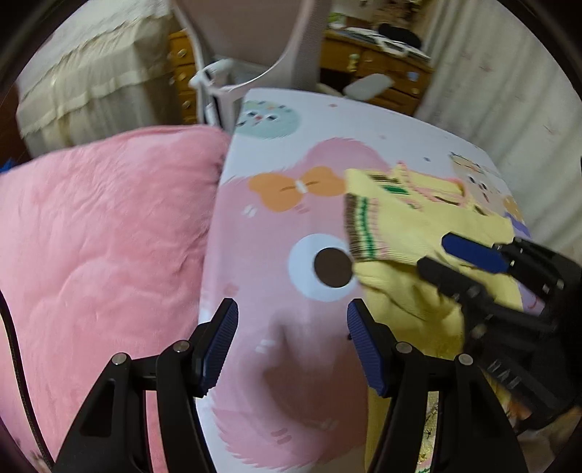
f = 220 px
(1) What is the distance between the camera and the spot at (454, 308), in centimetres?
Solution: Maybe 19.7 centimetres.
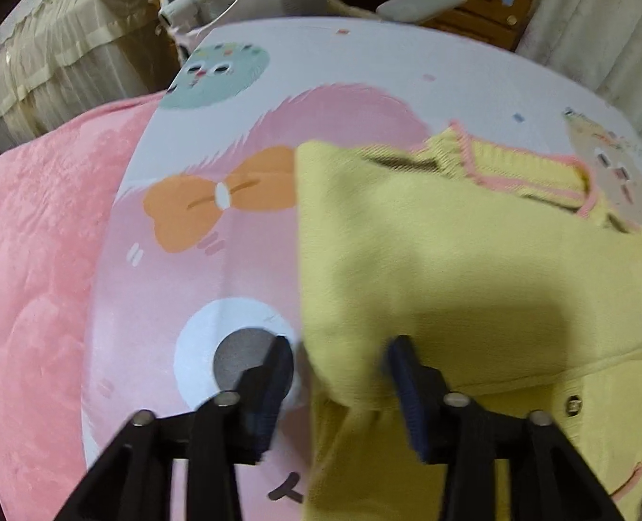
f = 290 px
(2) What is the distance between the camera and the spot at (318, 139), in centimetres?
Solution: Maybe 18.4 centimetres.
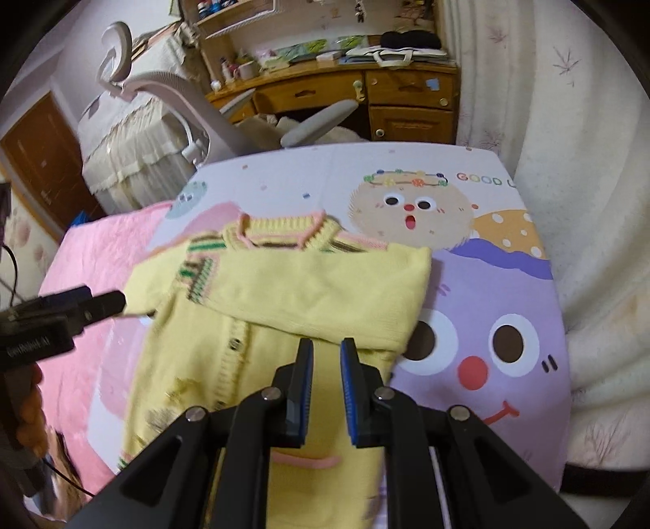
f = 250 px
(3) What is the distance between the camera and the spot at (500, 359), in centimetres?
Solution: Maybe 19.3 centimetres.
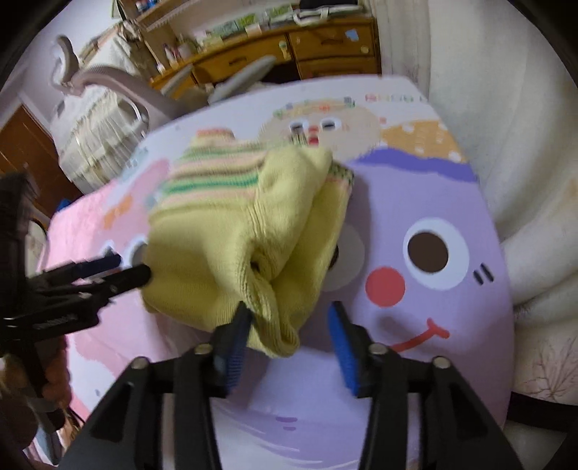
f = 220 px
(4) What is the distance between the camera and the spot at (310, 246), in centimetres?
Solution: Maybe 15.1 centimetres.
